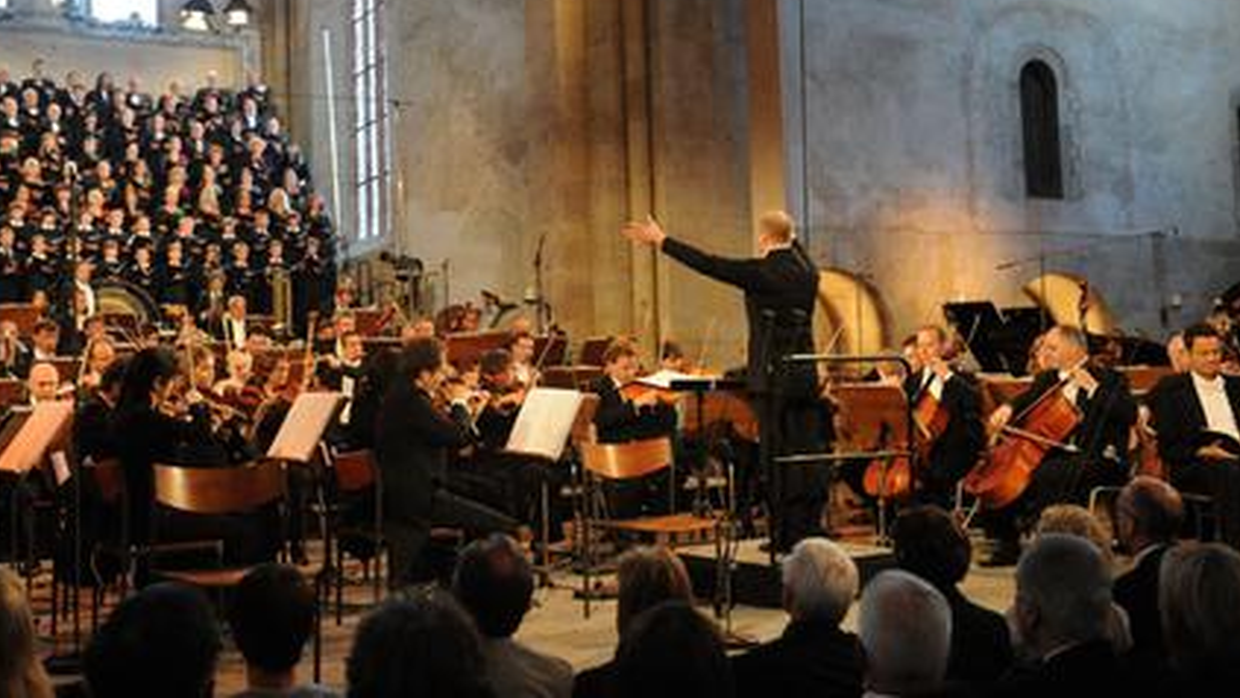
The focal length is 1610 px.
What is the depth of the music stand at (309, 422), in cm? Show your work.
Opposite edges: (323, 391), (285, 461)
Physical span ≈ 35.1 cm
Apparent span = √((323 − 285)² + (461 − 391)²) = 80 px
Distance from the camera = focal length × physical span ÷ apparent span = 1610 × 35.1 ÷ 80 = 706.4 cm
